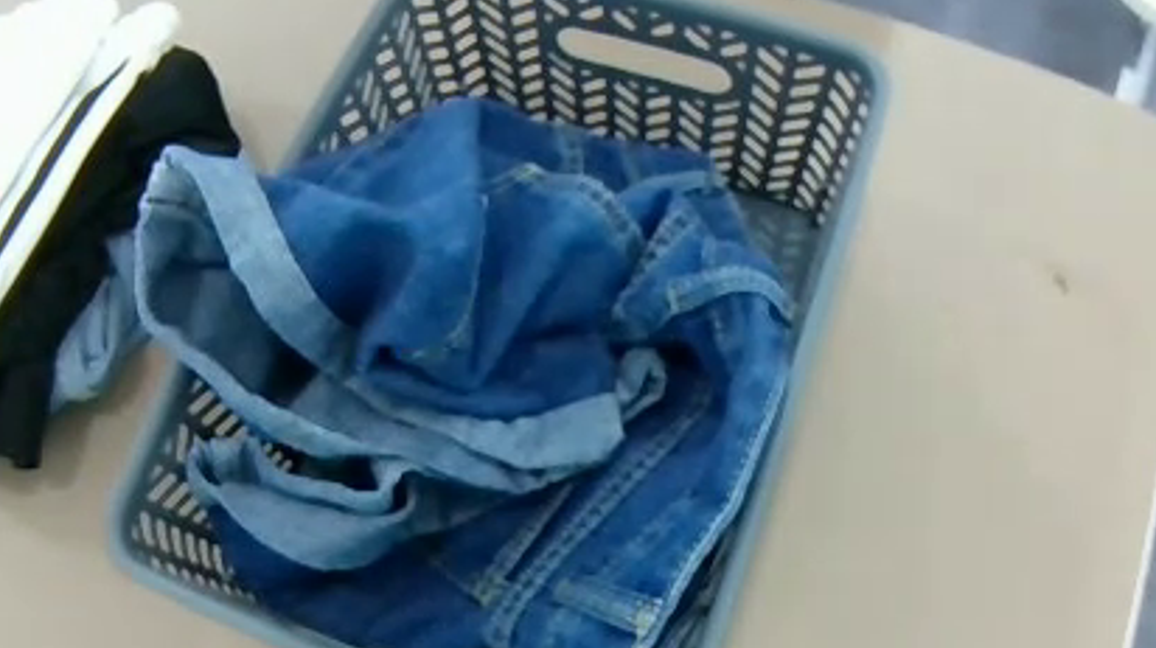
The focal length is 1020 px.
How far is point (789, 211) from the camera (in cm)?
50.8
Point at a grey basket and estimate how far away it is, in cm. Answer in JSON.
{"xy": [467, 23], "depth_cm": 45.4}
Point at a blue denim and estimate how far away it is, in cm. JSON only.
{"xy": [610, 380], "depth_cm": 42.4}
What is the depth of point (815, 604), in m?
0.45
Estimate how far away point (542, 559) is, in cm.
38.2
